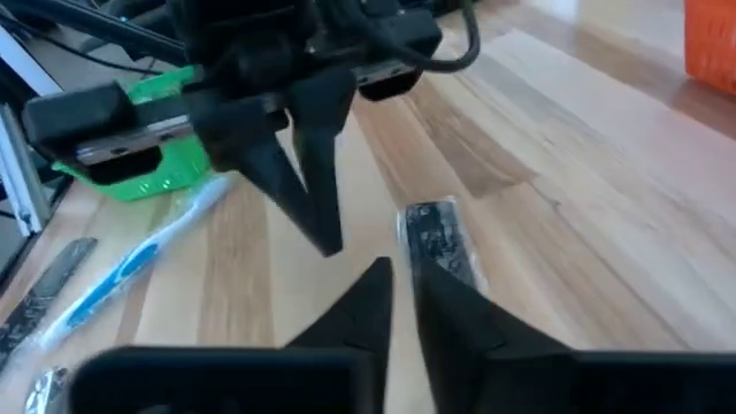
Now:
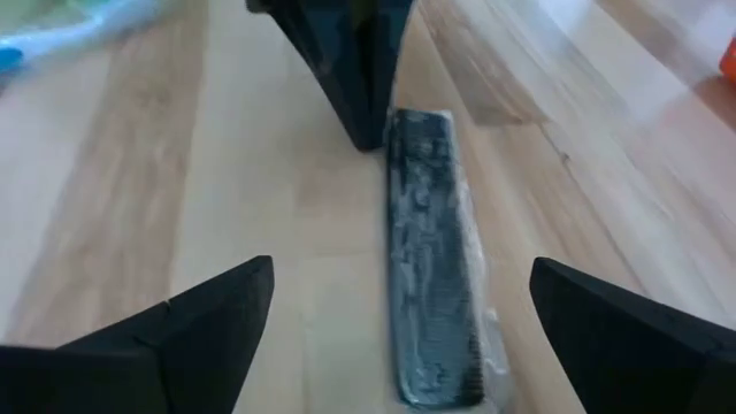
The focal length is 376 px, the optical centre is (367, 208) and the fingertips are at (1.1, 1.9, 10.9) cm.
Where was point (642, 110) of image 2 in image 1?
[620, 138]
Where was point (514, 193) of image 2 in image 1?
[516, 248]
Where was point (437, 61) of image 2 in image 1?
[435, 153]
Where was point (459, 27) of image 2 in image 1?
[447, 116]
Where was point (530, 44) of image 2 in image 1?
[509, 110]
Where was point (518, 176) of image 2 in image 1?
[516, 232]
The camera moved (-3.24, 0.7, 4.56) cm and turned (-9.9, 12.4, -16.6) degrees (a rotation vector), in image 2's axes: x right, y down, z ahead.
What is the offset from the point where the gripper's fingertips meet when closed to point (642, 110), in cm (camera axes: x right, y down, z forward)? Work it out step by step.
In image 1: (620, 138)
Lens distortion: small
Corrected for the turn = (620, 138) rotated by (9.9, -12.4, 16.6) degrees = (538, 140)
Parallax in x = 538 - 642 = -104 px
Pixels from centre = 538 - 367 = 171 px
Depth = (focal length × move right - pixels from centre × move ahead) / parallax = (376 × (-3.24) - 171 × 4.56) / (-104) = (-1218.24 - 779.76) / (-104) = -1998 / (-104) = 19.2 cm
Right of the camera ≈ 14.2 cm
Down from the camera ≈ -5.0 cm
From the fingertips = (right, down, depth) - fingertips = (14.2, -5.0, 19.2) - (1.1, 1.9, 10.9) = (13.1, -6.9, 8.3) cm
Between the fingers? no
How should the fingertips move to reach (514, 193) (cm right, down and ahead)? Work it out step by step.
In image 1: (516, 248)
Lens distortion: small
Corrected for the turn = (516, 248) rotated by (9.9, -12.4, 16.6) degrees = (421, 210)
Parallax in x = 421 - 514 = -93 px
Pixels from centre = 421 - 367 = 54 px
Depth = (focal length × move right - pixels from centre × move ahead) / parallax = (376 × (-3.24) - 54 × 4.56) / (-93) = (-1218.24 - 246.24) / (-93) = -1464.48 / (-93) = 15.7 cm
Right of the camera = (x - centre x) × depth / focal length = (514 - 367) × 15.7 / 376 = 6.1 cm
Down from the camera = (y - centre y) × depth / focal length = (193 - 208) × 15.7 / 376 = -0.6 cm
From the fingertips = (right, down, depth) - fingertips = (6.1, -0.6, 15.7) - (1.1, 1.9, 10.9) = (5.0, -2.5, 4.8) cm
Between the fingers? no
